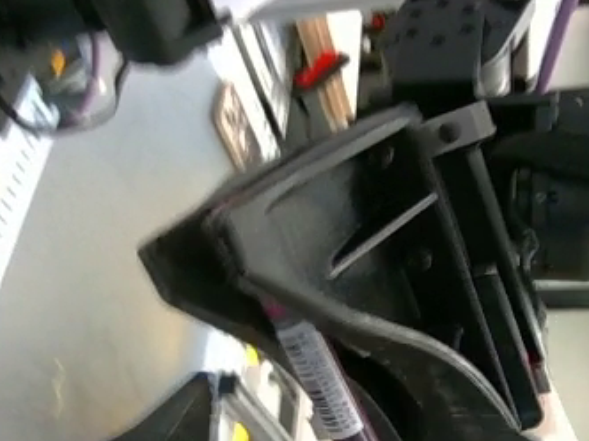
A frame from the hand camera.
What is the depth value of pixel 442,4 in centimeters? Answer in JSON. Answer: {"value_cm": 32.6}
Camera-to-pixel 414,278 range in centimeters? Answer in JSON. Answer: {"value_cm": 19.0}
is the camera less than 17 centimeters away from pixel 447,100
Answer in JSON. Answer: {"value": false}
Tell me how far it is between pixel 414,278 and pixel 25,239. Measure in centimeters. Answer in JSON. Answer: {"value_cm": 38.8}
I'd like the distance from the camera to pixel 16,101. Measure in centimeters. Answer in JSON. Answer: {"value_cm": 50.1}
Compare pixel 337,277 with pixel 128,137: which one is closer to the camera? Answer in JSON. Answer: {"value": "pixel 337,277"}
